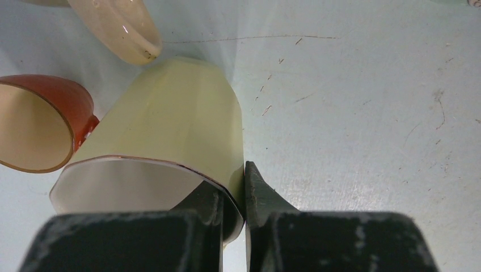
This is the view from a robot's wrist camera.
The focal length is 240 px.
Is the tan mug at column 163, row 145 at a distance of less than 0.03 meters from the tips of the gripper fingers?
No.

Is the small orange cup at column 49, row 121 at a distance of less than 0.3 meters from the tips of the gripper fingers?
Yes.

